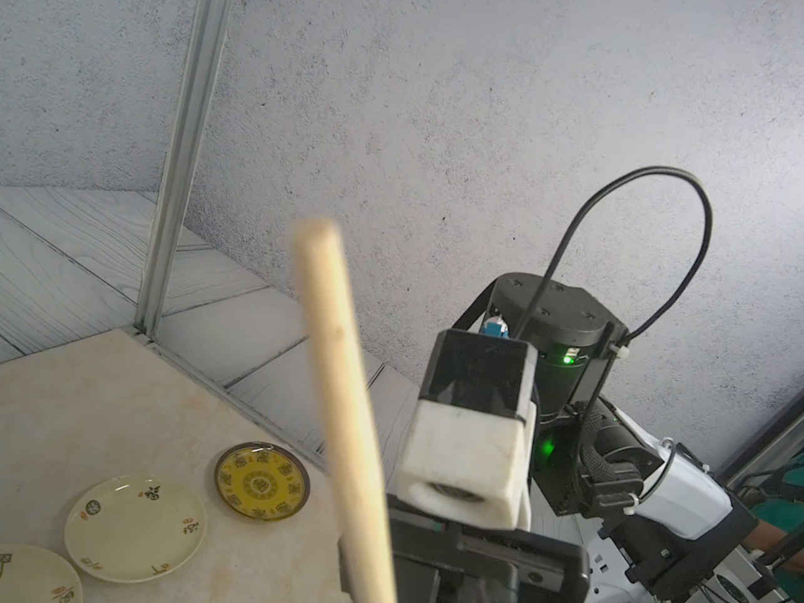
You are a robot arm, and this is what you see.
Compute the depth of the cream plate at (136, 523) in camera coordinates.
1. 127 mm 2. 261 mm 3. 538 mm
3.
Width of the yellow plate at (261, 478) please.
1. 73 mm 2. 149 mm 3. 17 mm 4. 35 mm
2.
